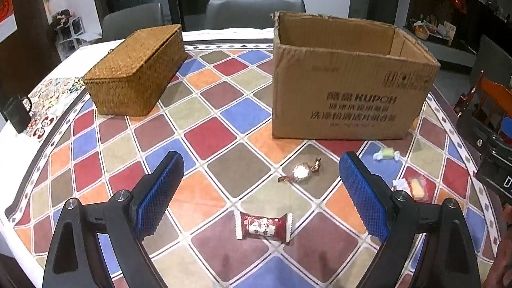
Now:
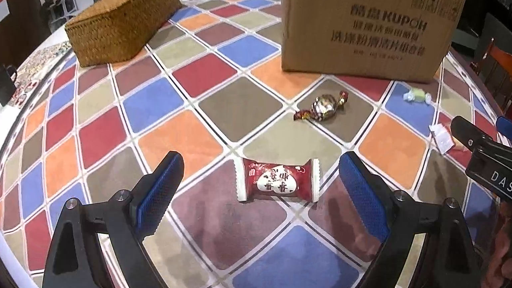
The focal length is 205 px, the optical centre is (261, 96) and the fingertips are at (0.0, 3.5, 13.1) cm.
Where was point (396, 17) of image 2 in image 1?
[367, 97]
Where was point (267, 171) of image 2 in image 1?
[256, 221]
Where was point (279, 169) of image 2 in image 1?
[263, 220]
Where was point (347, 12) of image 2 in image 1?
[324, 98]
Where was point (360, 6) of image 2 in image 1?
[334, 92]
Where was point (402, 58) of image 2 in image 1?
[373, 125]
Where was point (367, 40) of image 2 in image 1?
[341, 116]
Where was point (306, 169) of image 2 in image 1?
[282, 220]
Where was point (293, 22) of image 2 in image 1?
[279, 106]
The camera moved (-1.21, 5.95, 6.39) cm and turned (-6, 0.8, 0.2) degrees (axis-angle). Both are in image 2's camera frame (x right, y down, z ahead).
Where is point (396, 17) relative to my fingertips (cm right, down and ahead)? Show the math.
In image 1: (367, 97)
Lens distortion: too large to triangulate
Depth ≈ 17.1 cm
Right of the camera ≈ 14.4 cm
Down from the camera ≈ -8.4 cm
Offset = (right, down, depth) − fingertips = (14.4, -8.4, 17.1) − (0.0, 3.5, 13.1) = (14.4, -11.9, 4.0) cm
Is that point where the fingertips would close? no
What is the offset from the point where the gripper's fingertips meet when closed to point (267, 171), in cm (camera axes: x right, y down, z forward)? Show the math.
In image 1: (256, 221)
Lens distortion: too large to triangulate
Depth ≈ 13.6 cm
Right of the camera ≈ 0.4 cm
Down from the camera ≈ 5.2 cm
Offset = (right, down, depth) − fingertips = (0.4, 5.2, 13.6) − (0.0, 3.5, 13.1) = (0.4, 1.7, 0.5) cm
Is that point where the fingertips would close? maybe
